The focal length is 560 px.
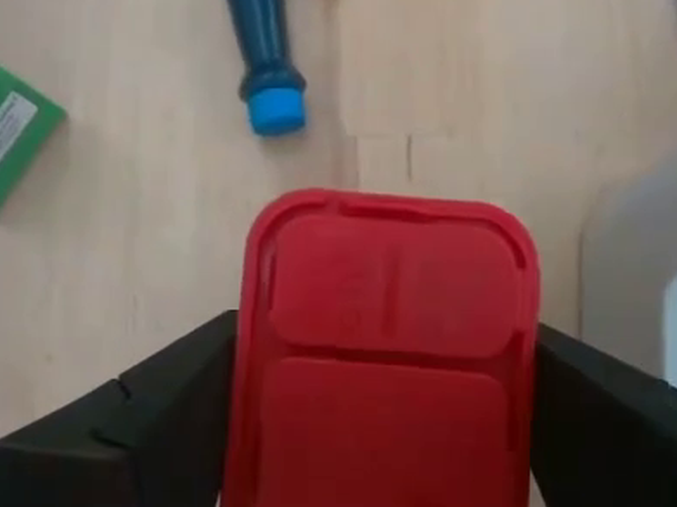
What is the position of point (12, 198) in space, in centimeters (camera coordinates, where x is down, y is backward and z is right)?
(-1.7, -17.1, -10.0)

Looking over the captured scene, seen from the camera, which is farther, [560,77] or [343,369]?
[560,77]

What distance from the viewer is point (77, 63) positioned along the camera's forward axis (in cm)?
17.5

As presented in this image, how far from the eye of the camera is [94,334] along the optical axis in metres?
0.167

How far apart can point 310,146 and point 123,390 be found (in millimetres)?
115

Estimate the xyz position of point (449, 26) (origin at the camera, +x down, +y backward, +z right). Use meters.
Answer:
(-0.072, -0.177, 0.035)

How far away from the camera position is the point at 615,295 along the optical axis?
15.2 cm

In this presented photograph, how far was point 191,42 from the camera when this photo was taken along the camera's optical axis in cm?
17.6

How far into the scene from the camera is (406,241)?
0.090m

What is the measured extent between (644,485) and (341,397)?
4.1cm

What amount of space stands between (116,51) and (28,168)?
0.046 meters

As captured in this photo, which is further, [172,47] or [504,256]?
[172,47]

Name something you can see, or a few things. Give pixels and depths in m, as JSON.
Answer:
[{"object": "red-lidded paprika tin", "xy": [388, 357], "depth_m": 0.088}]

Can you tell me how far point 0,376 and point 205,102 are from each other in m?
0.102

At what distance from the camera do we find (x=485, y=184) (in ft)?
0.564

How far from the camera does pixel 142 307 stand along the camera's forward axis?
0.551 ft

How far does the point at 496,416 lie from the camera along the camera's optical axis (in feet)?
0.286
